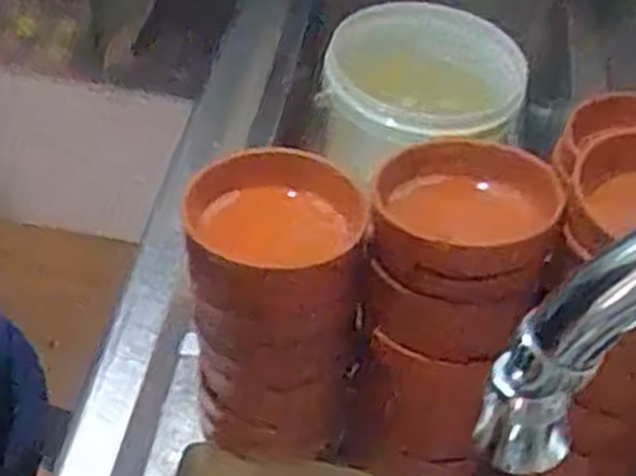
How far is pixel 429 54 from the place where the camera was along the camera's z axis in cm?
119.9

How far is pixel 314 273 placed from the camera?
0.57m

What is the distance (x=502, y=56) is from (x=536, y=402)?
0.91 metres

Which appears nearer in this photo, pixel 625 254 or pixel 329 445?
pixel 625 254

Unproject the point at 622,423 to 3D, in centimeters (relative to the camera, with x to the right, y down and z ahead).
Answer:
(20.7, 12.7, 61.8)

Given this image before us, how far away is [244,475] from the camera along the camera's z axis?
2.531ft

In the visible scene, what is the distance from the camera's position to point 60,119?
0.97 metres

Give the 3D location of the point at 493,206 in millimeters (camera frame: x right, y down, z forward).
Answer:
(116, -20, 608)

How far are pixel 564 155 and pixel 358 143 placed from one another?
0.55 metres

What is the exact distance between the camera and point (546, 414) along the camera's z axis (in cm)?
26.3

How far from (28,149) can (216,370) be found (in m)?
0.49

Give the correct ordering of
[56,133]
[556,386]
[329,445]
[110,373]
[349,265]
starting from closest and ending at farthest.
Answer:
1. [556,386]
2. [349,265]
3. [329,445]
4. [110,373]
5. [56,133]

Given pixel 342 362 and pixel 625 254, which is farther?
pixel 342 362

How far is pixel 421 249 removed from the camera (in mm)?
539

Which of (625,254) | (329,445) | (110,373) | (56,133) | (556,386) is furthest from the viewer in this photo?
(56,133)

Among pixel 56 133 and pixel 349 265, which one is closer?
pixel 349 265

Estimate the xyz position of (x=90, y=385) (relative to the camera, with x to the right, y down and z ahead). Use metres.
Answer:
(-0.180, 0.117, 0.697)

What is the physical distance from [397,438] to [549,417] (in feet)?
1.22

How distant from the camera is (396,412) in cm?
61.5

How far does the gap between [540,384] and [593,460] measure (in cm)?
42.8

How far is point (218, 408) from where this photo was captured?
647 mm

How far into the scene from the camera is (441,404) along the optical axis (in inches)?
23.69

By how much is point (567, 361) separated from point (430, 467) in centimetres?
40.9
